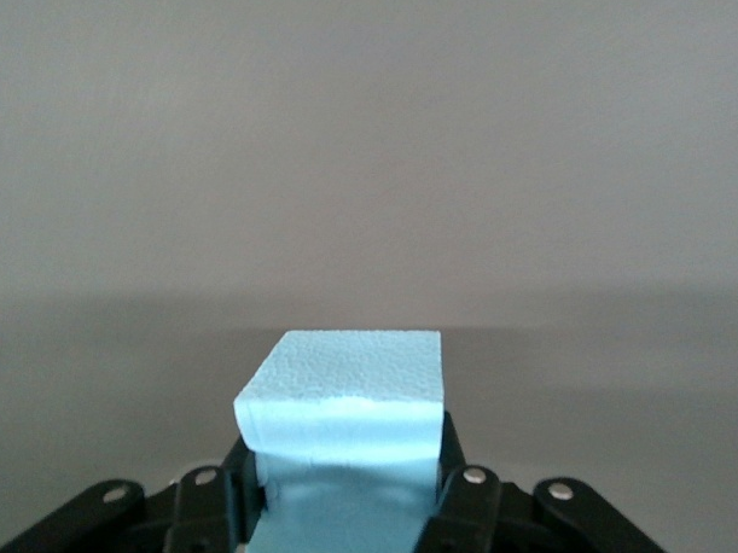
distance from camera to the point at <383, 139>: 23.9 cm
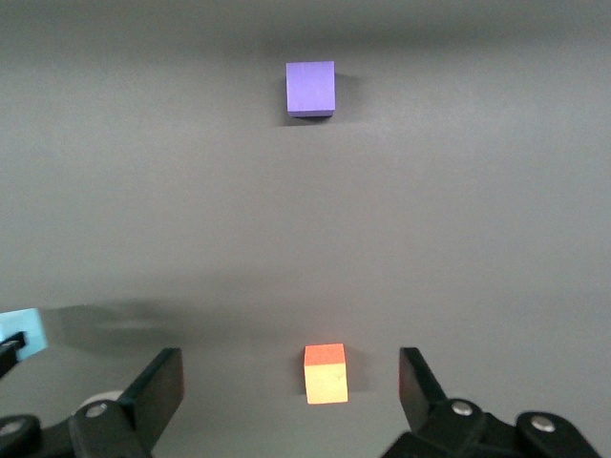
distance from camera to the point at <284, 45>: 51.4 cm
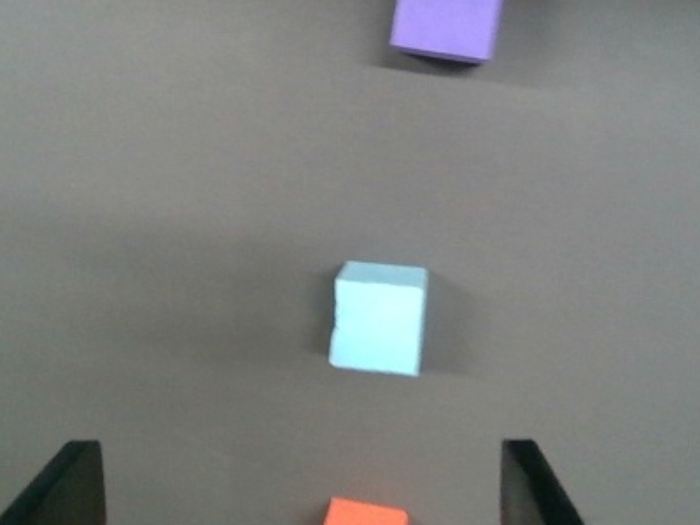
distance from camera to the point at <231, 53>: 49.0 cm
